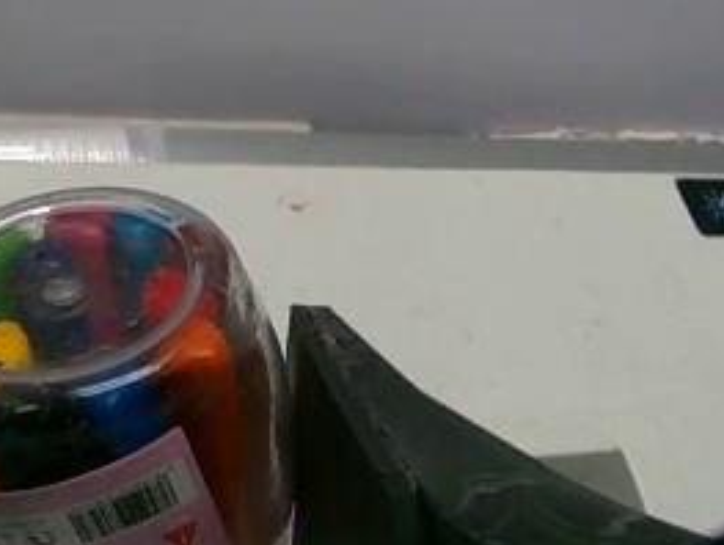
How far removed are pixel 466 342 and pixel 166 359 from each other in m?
0.361

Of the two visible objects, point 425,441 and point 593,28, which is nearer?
point 425,441

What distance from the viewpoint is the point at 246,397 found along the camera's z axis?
4.96 inches

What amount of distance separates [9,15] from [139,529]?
334mm

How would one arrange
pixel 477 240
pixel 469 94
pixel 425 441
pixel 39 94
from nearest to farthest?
1. pixel 425 441
2. pixel 39 94
3. pixel 477 240
4. pixel 469 94

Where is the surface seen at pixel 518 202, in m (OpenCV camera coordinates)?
(0.071, -0.033, 0.527)

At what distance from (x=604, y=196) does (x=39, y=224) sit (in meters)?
0.442

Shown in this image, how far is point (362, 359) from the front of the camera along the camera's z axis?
12.1 cm

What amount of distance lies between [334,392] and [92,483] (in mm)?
29

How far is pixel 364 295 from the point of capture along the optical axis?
1.521ft

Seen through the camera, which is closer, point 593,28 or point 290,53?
point 290,53

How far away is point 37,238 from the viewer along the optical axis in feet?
0.442

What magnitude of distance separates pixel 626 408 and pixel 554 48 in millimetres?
167

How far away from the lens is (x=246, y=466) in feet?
0.424

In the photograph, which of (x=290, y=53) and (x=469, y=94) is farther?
(x=469, y=94)

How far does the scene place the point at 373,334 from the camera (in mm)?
455

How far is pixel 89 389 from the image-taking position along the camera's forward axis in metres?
0.113

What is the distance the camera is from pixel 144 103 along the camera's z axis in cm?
47.9

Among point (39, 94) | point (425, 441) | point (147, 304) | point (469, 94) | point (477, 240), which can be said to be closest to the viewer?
point (425, 441)

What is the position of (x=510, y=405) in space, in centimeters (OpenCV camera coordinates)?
(5.8, 5.4, 46.4)

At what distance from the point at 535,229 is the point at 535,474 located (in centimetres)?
43.5

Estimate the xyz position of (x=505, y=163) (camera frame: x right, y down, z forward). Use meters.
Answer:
(0.066, -0.053, 0.541)

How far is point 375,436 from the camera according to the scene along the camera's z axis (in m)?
0.099
